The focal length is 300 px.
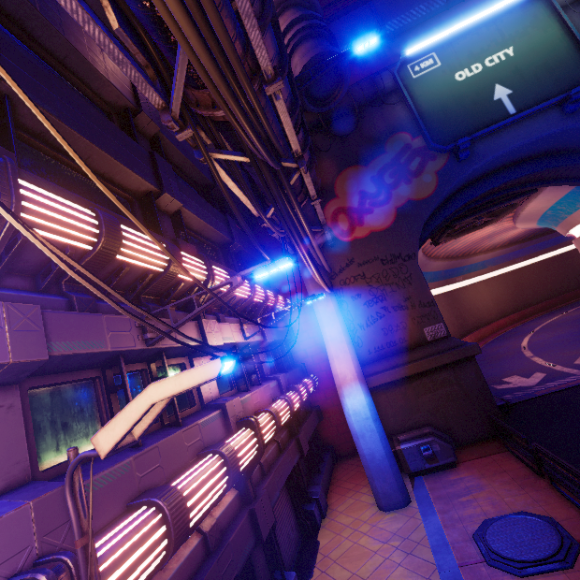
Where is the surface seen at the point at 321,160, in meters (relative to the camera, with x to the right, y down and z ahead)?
(1.77, -7.28, 16.87)

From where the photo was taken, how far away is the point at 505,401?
16229 mm

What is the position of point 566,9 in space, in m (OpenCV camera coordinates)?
(13.67, -13.85, 14.88)

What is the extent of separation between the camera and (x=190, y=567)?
5.19 meters

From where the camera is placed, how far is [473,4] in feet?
59.4

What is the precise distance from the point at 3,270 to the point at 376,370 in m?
13.7

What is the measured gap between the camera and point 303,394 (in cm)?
1320

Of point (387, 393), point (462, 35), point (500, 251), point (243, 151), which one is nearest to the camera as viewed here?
point (243, 151)

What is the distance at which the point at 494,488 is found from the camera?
9.49 m

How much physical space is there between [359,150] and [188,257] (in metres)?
12.8

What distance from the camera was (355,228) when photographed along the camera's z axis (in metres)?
15.9

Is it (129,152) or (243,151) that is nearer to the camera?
(243,151)

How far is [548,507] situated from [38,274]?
12908mm

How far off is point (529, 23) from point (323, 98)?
1064cm

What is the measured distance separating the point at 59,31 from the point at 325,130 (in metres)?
12.2

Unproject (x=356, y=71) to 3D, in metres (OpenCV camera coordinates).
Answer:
(4.30, -14.03, 19.33)

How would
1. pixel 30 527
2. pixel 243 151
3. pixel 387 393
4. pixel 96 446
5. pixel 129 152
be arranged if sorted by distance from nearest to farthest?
1. pixel 96 446
2. pixel 30 527
3. pixel 243 151
4. pixel 129 152
5. pixel 387 393

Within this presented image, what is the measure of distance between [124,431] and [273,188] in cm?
537

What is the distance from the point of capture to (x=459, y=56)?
15.2 metres

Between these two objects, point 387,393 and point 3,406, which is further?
point 387,393

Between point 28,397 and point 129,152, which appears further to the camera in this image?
point 129,152

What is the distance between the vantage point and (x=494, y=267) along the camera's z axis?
156 feet

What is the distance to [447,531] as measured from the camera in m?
8.38
